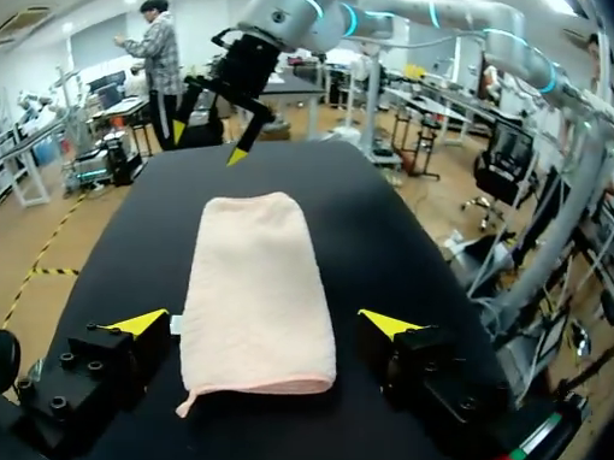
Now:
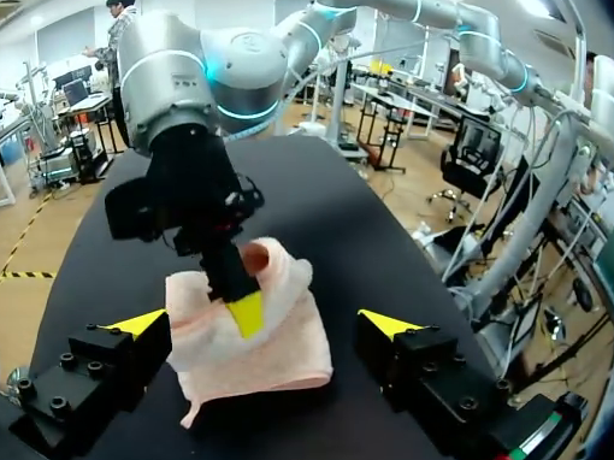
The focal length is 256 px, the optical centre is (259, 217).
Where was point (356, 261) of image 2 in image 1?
[374, 267]
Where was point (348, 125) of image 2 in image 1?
[383, 131]
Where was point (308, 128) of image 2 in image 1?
[343, 133]
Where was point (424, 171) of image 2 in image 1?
[458, 178]
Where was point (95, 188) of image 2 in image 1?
[128, 189]
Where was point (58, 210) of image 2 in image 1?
[92, 210]
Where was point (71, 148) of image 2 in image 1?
[106, 151]
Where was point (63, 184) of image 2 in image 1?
[97, 186]
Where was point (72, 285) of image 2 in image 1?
[94, 278]
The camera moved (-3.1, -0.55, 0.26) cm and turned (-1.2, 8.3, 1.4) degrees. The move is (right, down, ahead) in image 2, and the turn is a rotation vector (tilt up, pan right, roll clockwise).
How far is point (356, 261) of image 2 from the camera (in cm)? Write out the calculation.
In image 1: (374, 267)
Lens distortion: too large to triangulate
Depth ≈ 39.9 cm
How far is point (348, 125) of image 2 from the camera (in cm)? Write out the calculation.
In image 1: (383, 131)
Lens distortion: too large to triangulate
Depth ≈ 295.5 cm
